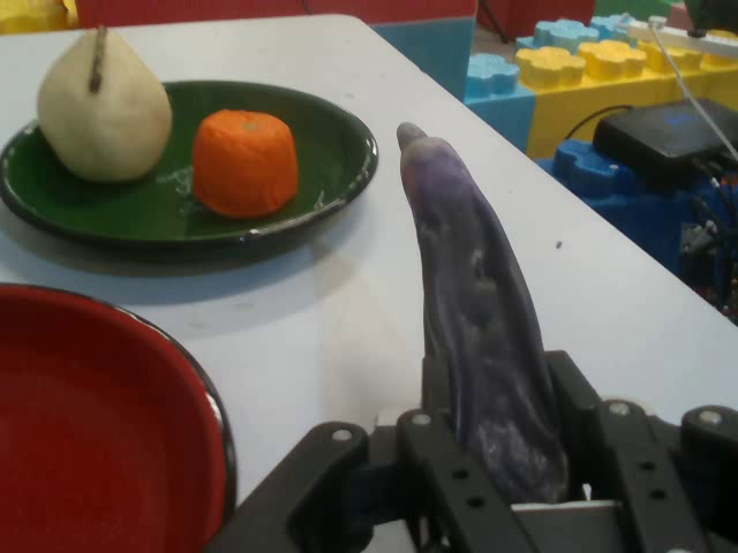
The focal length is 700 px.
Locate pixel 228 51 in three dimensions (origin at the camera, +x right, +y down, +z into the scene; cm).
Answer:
(-13.5, -21.5, 67.0)

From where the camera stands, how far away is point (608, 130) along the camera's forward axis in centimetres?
98.8

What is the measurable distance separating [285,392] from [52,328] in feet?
0.329

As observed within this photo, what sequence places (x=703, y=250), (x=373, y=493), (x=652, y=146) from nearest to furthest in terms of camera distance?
(x=373, y=493) < (x=703, y=250) < (x=652, y=146)

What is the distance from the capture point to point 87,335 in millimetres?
289

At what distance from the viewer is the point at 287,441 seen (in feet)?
0.930

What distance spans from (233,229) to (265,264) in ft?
0.125

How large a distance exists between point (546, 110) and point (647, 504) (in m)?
1.292

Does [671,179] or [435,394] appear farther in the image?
[671,179]

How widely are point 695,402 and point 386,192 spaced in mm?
225

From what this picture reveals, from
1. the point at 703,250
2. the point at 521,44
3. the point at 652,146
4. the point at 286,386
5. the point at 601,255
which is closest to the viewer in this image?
the point at 286,386

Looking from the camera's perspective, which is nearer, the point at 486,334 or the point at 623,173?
the point at 486,334

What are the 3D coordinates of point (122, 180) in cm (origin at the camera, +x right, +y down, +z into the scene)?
(-15.2, -5.9, 43.3)

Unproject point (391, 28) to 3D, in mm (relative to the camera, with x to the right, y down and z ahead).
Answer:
(33, -382, 1081)

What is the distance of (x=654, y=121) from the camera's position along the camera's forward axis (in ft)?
3.294

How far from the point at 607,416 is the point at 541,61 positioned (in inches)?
50.61

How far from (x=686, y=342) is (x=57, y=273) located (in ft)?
1.057

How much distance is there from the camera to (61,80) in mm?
398

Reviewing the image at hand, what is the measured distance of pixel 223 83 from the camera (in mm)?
511

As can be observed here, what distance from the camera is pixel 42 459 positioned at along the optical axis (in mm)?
264

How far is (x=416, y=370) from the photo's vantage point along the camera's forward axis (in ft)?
1.055

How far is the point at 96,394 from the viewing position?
0.284 meters

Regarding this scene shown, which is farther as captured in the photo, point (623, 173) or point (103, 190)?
point (623, 173)
